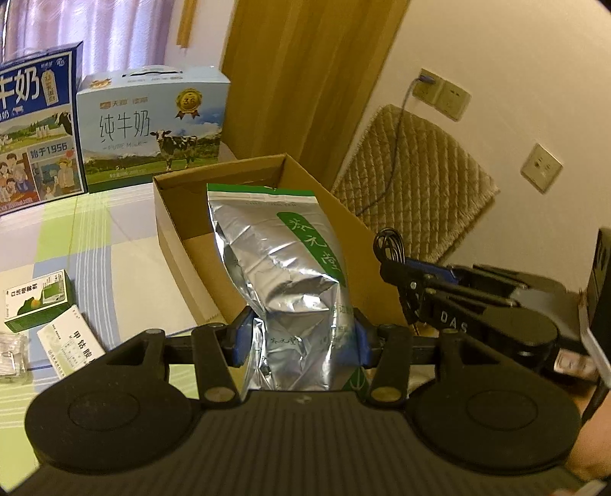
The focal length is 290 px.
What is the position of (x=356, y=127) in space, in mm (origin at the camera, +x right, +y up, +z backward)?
(175, 396, -900)

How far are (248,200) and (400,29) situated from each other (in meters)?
0.862

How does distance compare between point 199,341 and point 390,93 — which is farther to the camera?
point 390,93

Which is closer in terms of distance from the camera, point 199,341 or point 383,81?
point 199,341

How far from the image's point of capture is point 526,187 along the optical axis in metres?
0.522

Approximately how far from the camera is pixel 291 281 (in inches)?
5.05

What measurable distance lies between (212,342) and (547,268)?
2.500 ft

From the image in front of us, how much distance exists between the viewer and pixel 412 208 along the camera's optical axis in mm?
728

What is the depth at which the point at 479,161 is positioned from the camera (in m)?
0.610

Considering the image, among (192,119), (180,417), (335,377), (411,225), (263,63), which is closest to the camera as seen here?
(180,417)

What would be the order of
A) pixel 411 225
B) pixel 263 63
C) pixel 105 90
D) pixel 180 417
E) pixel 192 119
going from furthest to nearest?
pixel 411 225 > pixel 263 63 > pixel 192 119 > pixel 105 90 > pixel 180 417

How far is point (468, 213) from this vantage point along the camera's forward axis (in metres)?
0.600

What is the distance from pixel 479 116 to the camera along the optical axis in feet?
1.874

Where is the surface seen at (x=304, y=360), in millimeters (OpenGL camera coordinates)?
(0, -51, -118)

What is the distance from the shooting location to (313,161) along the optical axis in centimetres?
92.3

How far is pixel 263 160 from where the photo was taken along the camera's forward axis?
0.407 meters

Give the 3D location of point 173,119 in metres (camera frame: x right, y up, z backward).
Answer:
(-0.227, 0.217, -0.426)

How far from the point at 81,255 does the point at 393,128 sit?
78.7 cm

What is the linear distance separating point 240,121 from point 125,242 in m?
0.428

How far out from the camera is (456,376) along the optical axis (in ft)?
0.200

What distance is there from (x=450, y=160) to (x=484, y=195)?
0.129 m

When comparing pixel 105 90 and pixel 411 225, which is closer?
pixel 105 90

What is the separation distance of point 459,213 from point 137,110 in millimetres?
711
